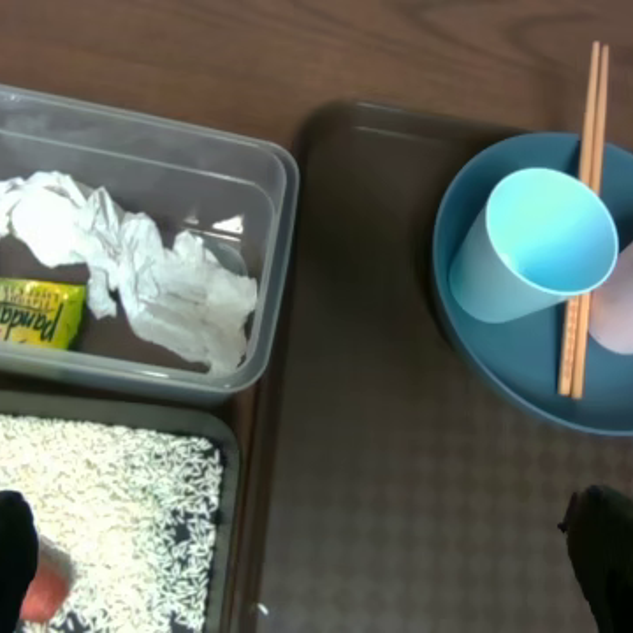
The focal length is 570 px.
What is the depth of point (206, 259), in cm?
33.2
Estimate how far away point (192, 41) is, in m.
0.431
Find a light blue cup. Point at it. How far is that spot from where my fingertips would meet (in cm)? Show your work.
Where the fingertips would meet: pixel (292, 519), depth: about 9.5 cm
Light blue cup: pixel (537, 254), depth: about 36.1 cm
Forward = object depth - fingertip depth = 36.1 - 9.5 = 26.6 cm
Right of the fingertips: about 15.2 cm
Down from the fingertips: about -7.4 cm
Total distance = sqrt(forward^2 + right^2 + down^2) = sqrt(26.6^2 + 15.2^2 + (-7.4)^2) = 31.5 cm
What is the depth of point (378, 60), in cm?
44.9
